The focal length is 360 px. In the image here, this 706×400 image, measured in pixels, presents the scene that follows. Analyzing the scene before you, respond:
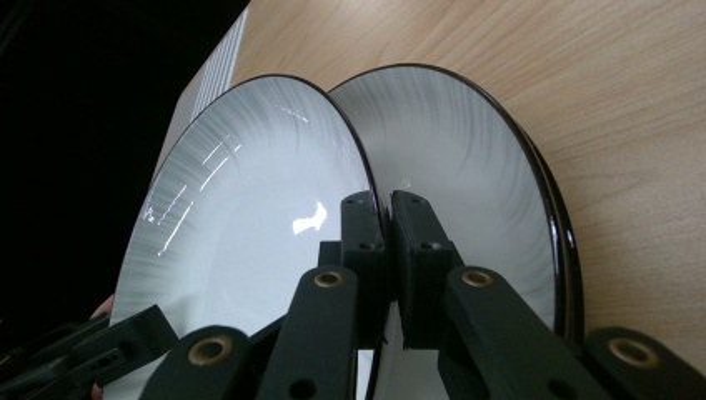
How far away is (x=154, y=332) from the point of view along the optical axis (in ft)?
0.56

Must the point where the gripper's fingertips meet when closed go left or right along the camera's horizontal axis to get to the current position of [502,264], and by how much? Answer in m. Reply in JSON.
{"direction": "right", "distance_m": 0.031}

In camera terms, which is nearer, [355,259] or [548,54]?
[355,259]

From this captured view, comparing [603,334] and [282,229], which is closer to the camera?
[603,334]

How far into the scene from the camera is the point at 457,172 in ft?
0.38

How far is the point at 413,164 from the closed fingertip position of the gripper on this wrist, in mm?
35

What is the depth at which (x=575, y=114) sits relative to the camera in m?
0.12

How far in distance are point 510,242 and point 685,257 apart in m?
0.04

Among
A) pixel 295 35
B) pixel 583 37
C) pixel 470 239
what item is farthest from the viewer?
pixel 295 35

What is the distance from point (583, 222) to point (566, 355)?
0.241 ft

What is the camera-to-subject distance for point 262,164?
0.19 metres

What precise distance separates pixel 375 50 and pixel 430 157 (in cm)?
13.3

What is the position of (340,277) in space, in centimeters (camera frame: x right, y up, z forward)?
(-0.2, -1.5, 7.0)

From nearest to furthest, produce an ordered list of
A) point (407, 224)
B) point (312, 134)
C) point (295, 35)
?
point (407, 224) → point (312, 134) → point (295, 35)

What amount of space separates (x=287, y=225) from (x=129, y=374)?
0.360 ft

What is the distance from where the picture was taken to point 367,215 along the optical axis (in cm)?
9.1

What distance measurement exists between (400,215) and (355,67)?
183mm

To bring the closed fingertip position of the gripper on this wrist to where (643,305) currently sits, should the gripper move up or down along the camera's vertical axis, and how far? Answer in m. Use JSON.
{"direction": "down", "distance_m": 0.021}

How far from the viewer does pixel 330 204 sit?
0.510 ft

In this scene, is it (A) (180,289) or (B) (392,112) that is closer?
(B) (392,112)

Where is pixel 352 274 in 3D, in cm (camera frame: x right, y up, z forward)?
(0.0, -1.5, 7.1)

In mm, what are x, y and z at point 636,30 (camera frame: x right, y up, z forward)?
(92, 55, 117)

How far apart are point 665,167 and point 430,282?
3.11 inches

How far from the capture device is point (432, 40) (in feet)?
0.63

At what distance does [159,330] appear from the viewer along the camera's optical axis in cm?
17.3

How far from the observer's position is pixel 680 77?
103mm

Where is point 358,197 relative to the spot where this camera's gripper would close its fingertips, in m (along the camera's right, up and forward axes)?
(-0.007, 0.007, -0.011)
